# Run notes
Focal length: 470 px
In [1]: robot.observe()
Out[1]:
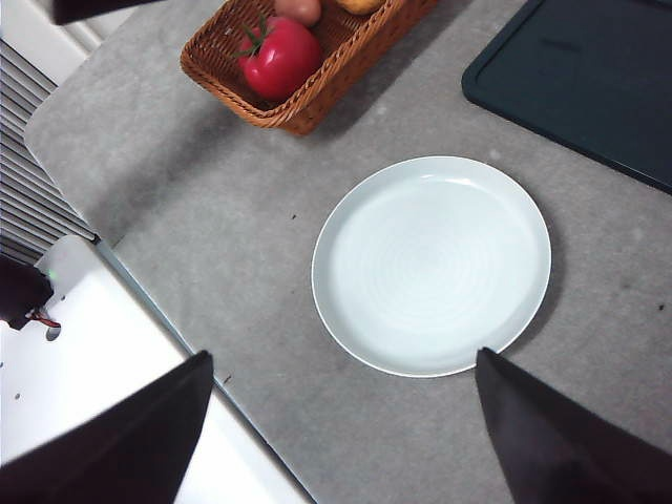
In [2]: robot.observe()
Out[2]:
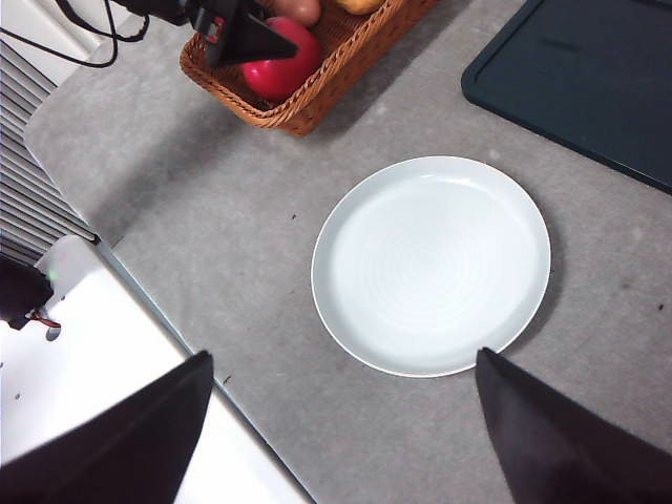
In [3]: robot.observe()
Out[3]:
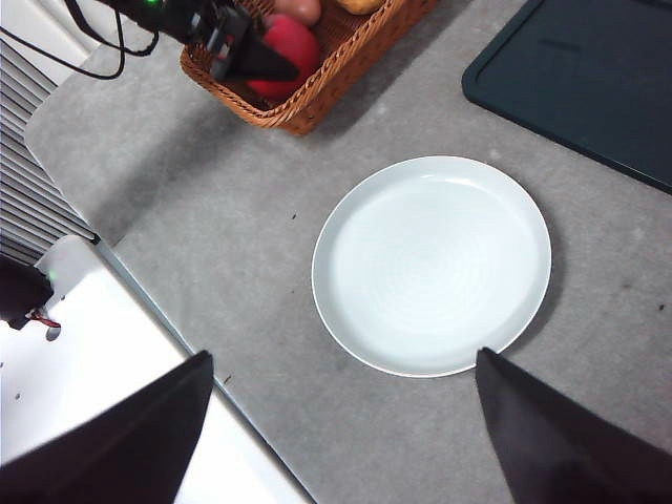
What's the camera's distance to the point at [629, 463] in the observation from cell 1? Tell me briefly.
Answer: About 3 in.
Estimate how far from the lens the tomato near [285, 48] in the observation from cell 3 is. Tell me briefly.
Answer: Approximately 18 in.
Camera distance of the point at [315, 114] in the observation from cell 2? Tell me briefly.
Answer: Around 18 in.
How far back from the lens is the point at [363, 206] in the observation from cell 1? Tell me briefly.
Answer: Roughly 17 in.
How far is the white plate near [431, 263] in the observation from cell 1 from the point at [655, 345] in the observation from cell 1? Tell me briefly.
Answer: approx 6 in
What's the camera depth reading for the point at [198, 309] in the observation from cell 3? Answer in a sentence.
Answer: It's about 18 in away.
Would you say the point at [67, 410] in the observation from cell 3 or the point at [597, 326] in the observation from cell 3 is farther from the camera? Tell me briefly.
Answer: Farther: the point at [67, 410] in the observation from cell 3
